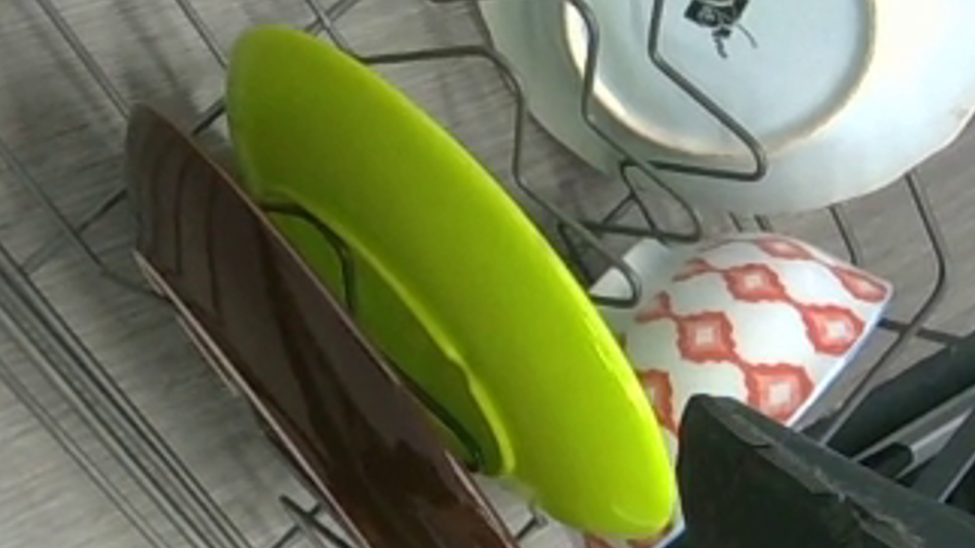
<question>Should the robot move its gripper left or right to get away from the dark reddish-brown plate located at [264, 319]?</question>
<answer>right</answer>
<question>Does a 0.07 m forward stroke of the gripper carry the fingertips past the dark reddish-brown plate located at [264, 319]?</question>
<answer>yep</answer>
